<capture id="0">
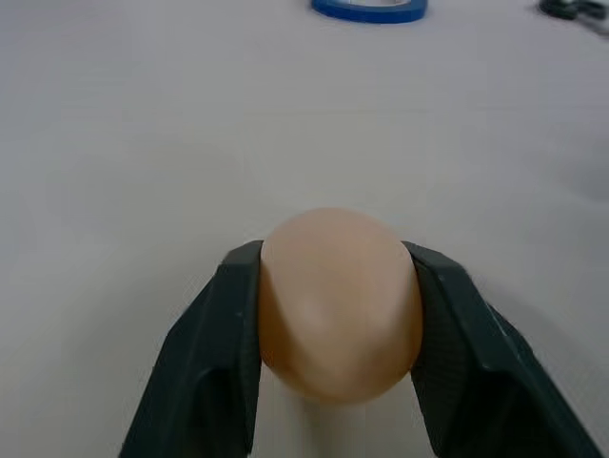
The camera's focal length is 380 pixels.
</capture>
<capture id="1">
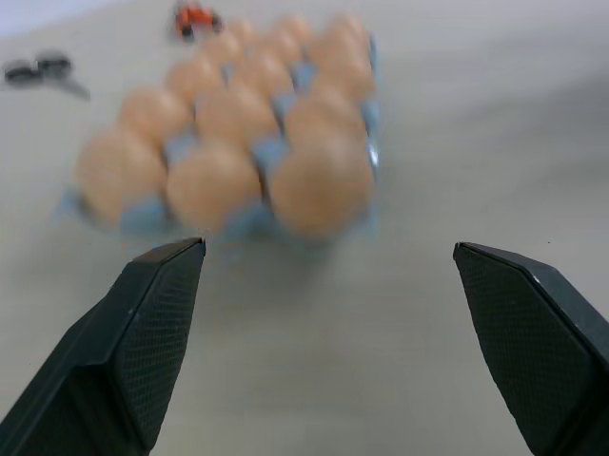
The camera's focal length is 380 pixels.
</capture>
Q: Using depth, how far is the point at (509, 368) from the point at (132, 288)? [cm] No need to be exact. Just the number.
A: 7
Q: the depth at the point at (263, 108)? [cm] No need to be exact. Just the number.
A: 18
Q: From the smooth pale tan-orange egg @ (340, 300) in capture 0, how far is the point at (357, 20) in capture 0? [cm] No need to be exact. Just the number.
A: 31
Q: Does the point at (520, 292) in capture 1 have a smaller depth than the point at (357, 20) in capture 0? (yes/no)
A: Yes
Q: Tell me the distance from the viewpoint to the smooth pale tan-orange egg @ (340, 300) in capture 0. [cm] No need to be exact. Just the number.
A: 7
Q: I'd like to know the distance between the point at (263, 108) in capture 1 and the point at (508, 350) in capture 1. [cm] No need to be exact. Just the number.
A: 15
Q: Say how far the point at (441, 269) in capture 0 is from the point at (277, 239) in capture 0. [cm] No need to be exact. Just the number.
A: 4
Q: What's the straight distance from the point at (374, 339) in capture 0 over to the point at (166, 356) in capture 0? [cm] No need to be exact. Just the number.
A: 4
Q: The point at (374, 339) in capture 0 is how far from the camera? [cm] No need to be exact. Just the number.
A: 7
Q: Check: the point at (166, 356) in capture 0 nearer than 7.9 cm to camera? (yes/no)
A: Yes
